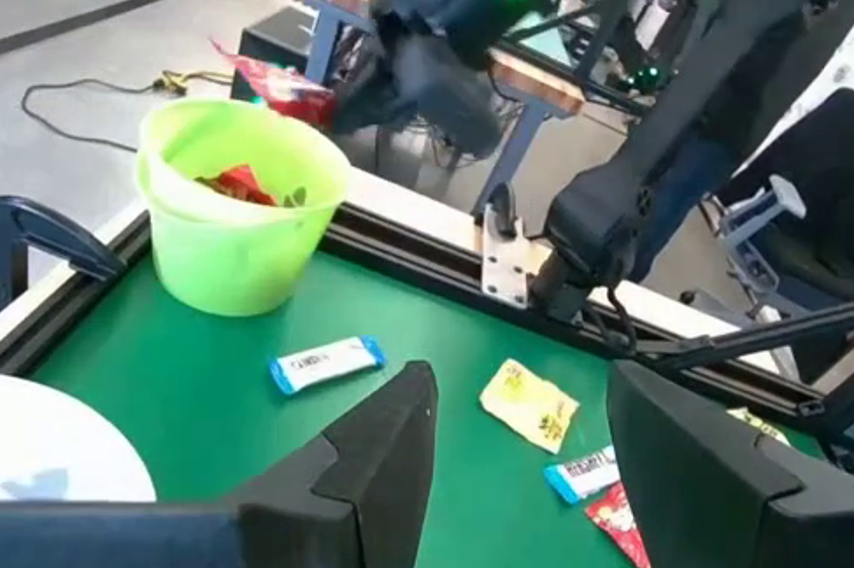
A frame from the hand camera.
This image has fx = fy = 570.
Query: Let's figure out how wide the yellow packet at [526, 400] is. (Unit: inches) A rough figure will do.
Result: 3 in
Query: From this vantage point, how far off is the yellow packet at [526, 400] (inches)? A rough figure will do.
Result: 20 in
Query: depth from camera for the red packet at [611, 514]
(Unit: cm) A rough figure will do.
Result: 43 cm
